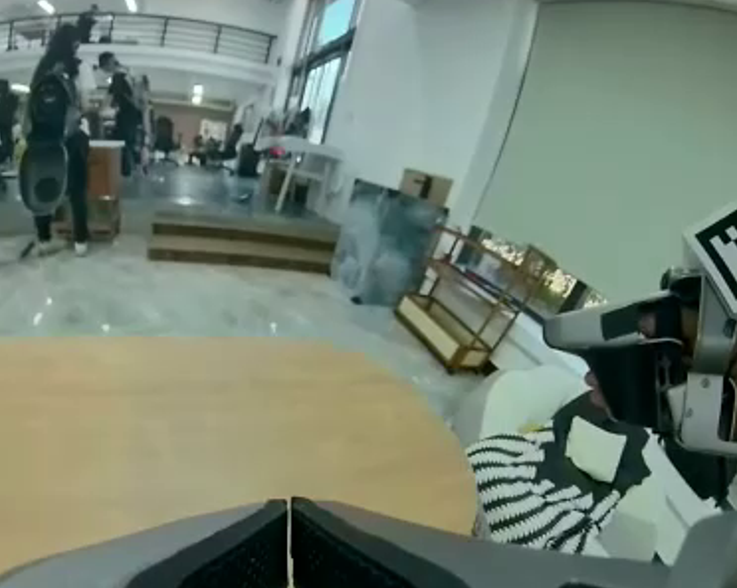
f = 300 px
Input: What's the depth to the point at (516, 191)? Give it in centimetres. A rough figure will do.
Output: approx. 206 centimetres
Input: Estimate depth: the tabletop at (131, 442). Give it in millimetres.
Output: approx. 265 millimetres
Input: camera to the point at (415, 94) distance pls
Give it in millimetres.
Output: approx. 2534 millimetres
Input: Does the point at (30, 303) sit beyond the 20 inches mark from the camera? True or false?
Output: true
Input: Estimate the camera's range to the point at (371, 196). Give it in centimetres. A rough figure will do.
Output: approx. 204 centimetres
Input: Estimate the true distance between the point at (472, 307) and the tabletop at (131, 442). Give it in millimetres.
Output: approx. 1981 millimetres
